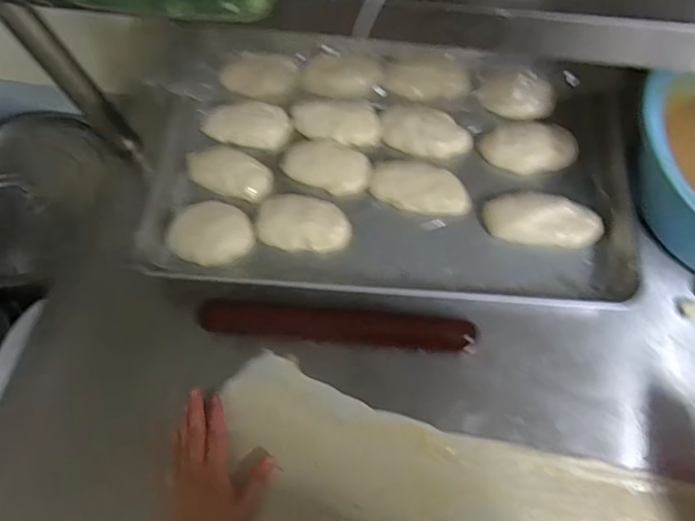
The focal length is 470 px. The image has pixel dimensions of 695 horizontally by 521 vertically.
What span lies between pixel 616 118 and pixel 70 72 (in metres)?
0.688

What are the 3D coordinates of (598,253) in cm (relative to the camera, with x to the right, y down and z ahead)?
(31.2, -0.9, 58.8)

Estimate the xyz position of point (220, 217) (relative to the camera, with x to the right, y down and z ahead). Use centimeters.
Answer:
(-16.9, -5.8, 63.0)

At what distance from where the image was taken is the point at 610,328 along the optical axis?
21.73 inches

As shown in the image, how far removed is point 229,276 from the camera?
58.1 cm

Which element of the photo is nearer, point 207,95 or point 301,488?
point 301,488

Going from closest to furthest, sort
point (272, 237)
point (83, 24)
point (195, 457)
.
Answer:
point (195, 457), point (272, 237), point (83, 24)

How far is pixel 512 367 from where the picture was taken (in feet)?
1.766

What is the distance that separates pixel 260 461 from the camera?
20.28 inches

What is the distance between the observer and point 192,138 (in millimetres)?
681

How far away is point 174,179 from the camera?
0.655 m

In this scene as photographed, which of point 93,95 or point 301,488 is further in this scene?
point 93,95

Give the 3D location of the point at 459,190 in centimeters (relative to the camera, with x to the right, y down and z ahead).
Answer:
(14.7, -9.2, 62.0)

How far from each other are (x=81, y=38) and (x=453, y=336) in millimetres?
1028

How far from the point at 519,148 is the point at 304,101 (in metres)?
0.311

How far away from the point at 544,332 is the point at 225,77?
57.9 cm

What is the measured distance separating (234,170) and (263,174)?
40 mm

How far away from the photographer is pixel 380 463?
0.522m

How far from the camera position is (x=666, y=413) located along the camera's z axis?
540 mm

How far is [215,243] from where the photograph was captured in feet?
2.026

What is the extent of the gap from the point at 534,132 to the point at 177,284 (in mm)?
504

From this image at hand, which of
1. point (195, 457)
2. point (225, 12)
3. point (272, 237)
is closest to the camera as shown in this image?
point (225, 12)

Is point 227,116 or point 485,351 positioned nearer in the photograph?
point 485,351
